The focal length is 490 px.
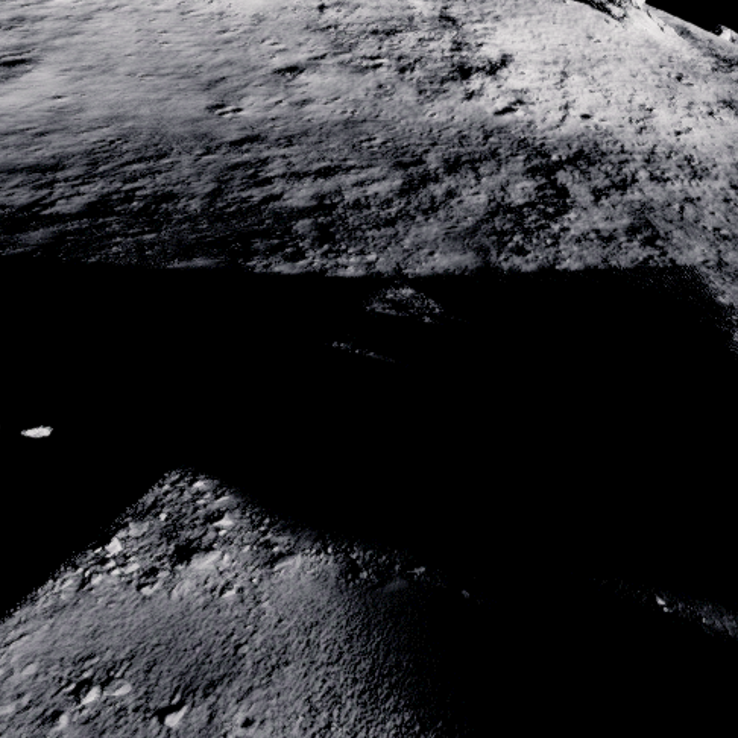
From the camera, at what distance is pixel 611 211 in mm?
11590

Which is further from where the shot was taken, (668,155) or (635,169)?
(668,155)

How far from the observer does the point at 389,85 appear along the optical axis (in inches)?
719

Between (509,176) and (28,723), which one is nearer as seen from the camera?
(28,723)

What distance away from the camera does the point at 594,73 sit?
79.1 feet

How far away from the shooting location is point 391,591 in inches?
60.6

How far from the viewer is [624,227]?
35.3 ft

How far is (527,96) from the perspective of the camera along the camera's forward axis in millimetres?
19598

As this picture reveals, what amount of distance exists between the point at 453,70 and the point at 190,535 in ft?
75.2

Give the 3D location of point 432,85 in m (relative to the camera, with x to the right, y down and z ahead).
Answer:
(2.46, -10.40, 18.82)

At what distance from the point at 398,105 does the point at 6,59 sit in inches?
463

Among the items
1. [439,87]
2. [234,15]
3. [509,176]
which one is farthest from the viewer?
[234,15]

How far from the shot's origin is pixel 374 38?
22.1 meters

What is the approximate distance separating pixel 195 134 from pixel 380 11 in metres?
16.7

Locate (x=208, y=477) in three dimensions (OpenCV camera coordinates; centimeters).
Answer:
(-63, 45, 199)

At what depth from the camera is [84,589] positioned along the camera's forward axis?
4.59 feet

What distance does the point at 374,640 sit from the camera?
1.35m

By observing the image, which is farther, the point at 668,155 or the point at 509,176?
the point at 668,155

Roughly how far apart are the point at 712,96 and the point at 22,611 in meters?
34.7

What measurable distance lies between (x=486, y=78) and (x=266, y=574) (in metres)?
23.2

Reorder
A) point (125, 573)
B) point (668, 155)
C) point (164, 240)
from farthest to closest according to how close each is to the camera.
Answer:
point (668, 155) > point (164, 240) > point (125, 573)

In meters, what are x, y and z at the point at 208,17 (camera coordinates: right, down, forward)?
(-6.23, -13.92, 21.38)

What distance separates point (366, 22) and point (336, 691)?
27.8 m
